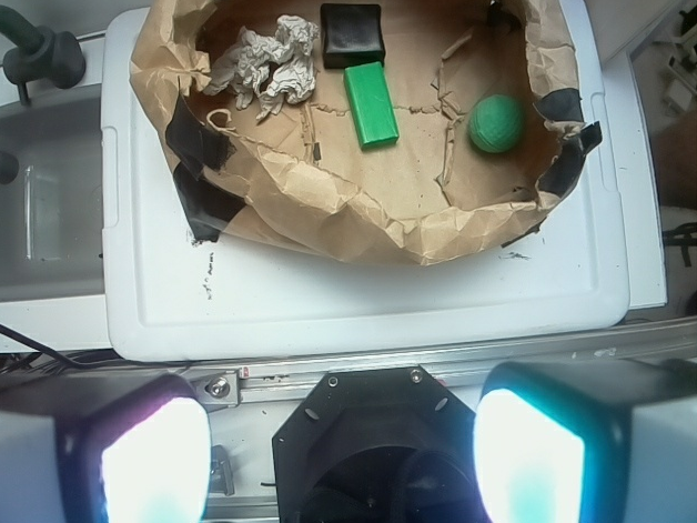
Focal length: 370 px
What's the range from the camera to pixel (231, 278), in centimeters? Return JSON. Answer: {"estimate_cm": 29}
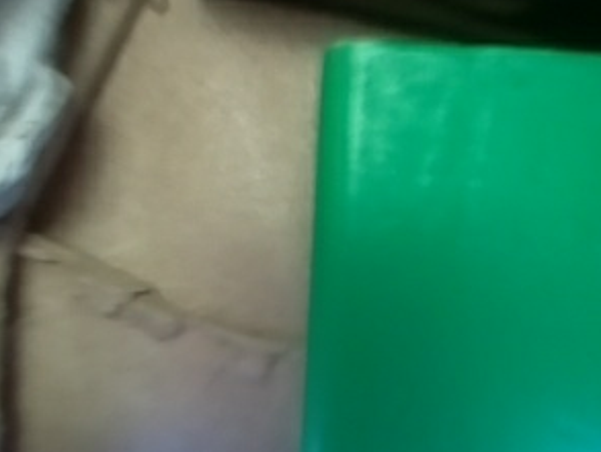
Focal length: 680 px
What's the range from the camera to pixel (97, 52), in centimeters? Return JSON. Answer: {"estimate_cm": 9}
